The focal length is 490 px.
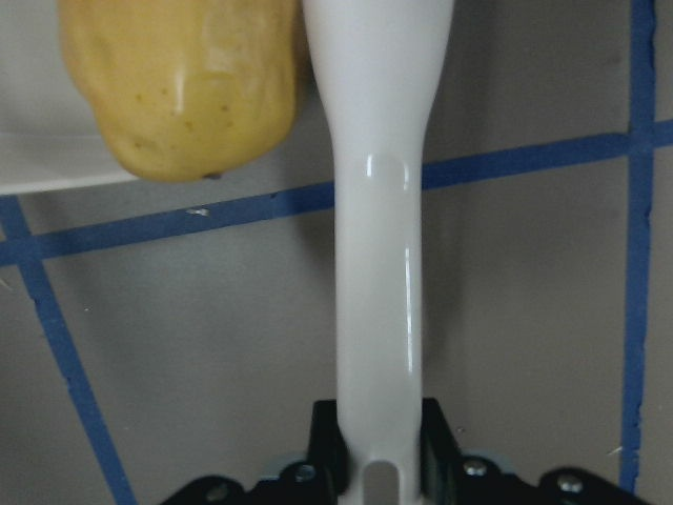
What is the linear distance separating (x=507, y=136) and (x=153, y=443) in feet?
0.653

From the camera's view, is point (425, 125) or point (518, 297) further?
point (518, 297)

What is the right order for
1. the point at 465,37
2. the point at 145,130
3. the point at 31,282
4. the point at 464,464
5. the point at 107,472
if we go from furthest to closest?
the point at 107,472 > the point at 31,282 > the point at 465,37 > the point at 145,130 > the point at 464,464

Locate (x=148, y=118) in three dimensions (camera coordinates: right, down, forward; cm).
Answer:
(-5.1, -3.7, 13.3)

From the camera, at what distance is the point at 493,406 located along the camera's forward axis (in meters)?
0.221

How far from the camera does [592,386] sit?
0.720 feet

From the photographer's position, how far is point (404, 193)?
0.124 metres

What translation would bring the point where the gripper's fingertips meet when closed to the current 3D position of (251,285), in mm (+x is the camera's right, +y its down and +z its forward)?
(-47, -45, 36)

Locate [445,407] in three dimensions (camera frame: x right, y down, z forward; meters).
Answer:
(0.048, 0.069, 0.220)

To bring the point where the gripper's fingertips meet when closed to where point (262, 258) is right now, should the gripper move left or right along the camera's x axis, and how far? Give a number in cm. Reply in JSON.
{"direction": "left", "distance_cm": 4.2}

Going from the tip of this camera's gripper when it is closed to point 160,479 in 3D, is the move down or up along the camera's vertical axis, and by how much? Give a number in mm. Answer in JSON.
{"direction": "down", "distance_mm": 47}

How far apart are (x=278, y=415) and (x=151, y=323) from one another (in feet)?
0.223

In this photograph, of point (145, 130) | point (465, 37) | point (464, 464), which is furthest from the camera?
point (465, 37)

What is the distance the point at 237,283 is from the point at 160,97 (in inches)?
3.37

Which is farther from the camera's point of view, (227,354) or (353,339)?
(227,354)

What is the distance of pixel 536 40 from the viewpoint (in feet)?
0.561

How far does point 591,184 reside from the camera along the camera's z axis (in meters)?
0.189

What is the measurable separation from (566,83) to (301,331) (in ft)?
0.455

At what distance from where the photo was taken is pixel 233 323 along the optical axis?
0.202 m

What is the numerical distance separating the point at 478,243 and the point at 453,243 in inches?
0.40

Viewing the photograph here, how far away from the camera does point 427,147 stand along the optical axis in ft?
0.596

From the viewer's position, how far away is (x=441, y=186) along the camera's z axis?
0.612ft

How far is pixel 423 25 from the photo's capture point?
4.69 inches

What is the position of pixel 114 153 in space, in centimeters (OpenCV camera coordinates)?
(-6.6, -3.0, 14.5)

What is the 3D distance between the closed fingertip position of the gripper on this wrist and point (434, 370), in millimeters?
61

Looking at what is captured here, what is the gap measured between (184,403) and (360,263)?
5.12 inches

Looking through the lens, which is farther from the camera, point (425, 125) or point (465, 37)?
point (465, 37)
